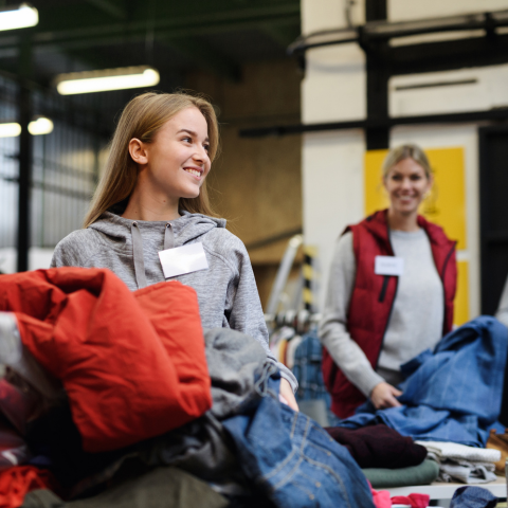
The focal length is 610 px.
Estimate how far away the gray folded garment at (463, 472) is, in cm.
163.4
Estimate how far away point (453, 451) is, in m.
1.646
